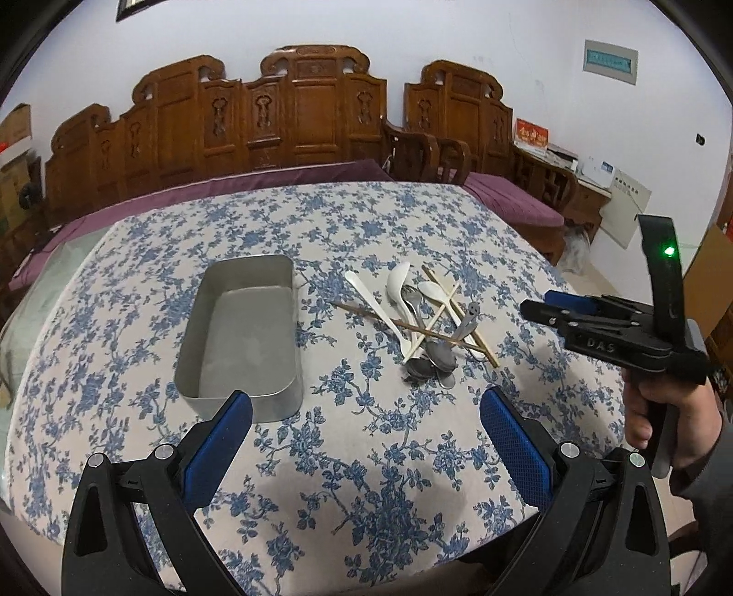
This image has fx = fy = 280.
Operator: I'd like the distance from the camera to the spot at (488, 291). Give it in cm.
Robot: 42.7 cm
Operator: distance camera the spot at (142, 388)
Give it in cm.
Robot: 25.1 cm
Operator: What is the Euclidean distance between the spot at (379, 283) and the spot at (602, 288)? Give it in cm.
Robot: 178.3 cm
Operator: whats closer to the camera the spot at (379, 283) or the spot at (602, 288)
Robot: The spot at (379, 283)
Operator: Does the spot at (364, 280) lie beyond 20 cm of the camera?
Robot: Yes
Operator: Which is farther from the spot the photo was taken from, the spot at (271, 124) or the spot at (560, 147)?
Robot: The spot at (560, 147)
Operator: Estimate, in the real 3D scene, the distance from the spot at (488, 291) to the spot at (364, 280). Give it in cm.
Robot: 20.1 cm
